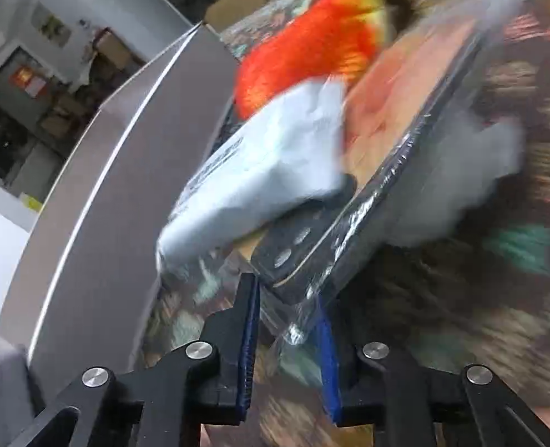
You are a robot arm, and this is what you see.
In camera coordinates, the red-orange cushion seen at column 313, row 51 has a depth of 0.22 metres.
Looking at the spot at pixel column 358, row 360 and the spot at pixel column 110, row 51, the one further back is the spot at pixel column 110, row 51.
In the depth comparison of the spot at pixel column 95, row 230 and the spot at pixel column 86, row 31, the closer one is the spot at pixel column 95, row 230.
